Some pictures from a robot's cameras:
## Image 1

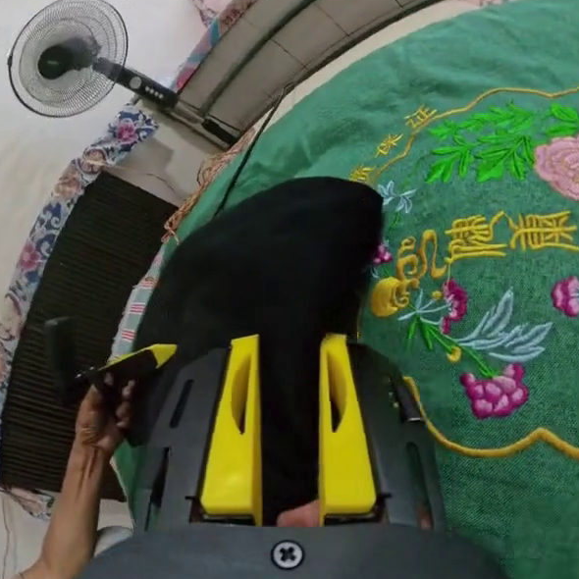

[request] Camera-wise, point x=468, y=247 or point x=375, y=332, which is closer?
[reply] Point x=468, y=247
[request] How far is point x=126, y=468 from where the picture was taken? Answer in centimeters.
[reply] Approximately 46.8 cm
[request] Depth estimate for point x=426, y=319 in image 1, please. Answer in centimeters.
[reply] Approximately 14.5 cm
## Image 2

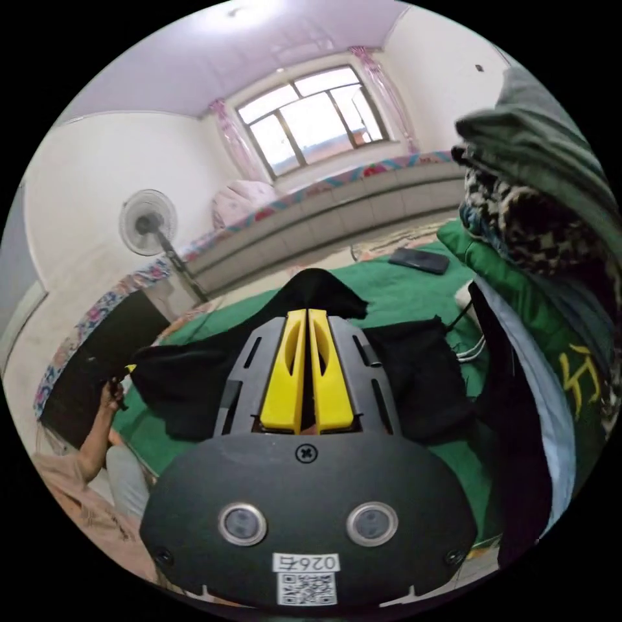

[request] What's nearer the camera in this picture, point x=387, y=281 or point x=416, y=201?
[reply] Point x=387, y=281
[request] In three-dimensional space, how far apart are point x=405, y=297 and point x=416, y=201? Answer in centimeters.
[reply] Approximately 110.7 cm
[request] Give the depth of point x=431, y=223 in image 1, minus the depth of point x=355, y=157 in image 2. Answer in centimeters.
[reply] -198.1 cm
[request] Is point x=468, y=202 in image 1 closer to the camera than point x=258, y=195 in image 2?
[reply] Yes
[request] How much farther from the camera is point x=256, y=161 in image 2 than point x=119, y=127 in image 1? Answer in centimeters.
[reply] 115.7 cm
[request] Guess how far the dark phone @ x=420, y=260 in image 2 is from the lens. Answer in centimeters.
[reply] Approximately 53.1 cm
